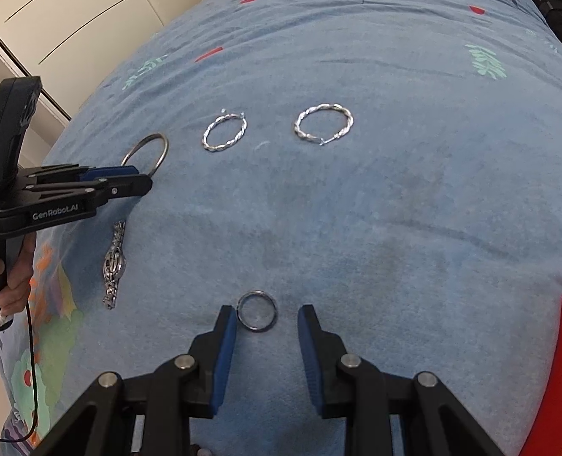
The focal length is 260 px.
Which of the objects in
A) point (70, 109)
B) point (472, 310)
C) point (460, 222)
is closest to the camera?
point (472, 310)

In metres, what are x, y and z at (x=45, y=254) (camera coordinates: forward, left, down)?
(0.215, 0.283, 0.027)

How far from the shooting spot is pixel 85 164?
25.8 centimetres

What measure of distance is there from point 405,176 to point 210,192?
12.1 centimetres

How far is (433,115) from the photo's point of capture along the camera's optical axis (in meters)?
0.15

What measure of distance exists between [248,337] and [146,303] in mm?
76

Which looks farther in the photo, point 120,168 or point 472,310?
point 120,168

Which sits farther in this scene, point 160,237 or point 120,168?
point 120,168

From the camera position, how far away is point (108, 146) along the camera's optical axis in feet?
0.84

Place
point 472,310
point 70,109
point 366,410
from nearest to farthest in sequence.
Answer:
point 366,410 < point 472,310 < point 70,109

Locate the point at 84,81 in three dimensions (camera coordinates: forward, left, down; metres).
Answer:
(0.705, 0.787, -0.624)

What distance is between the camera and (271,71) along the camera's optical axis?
220 millimetres

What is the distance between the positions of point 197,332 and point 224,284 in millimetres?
31

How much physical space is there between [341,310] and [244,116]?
162 millimetres

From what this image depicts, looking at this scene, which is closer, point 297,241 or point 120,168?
point 297,241

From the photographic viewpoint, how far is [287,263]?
12.9cm

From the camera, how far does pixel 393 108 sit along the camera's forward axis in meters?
0.16

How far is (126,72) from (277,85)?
45.9cm

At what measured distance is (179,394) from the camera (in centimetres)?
5.8

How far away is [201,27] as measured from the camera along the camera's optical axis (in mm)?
404

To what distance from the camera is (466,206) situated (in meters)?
0.11

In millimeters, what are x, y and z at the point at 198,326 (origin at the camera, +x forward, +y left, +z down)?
(128, 44, 53)

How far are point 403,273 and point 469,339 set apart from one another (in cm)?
4.6
